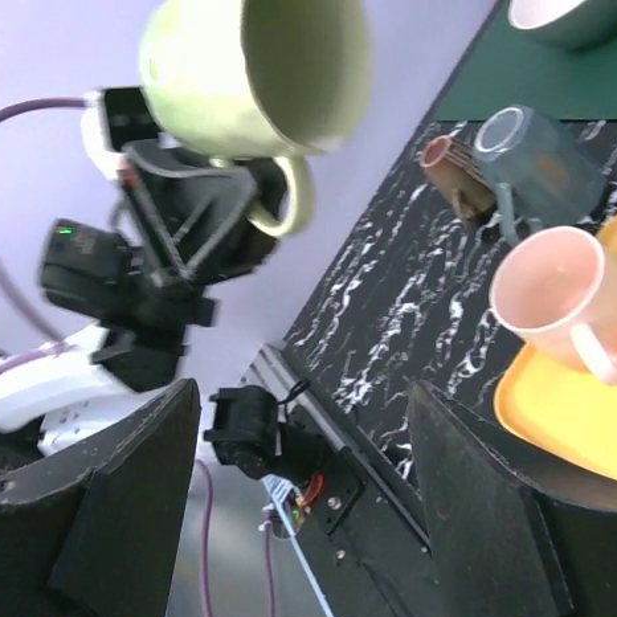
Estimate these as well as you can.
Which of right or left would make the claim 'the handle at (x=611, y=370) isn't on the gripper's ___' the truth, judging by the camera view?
Left.
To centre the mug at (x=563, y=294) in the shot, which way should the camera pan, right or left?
Right.
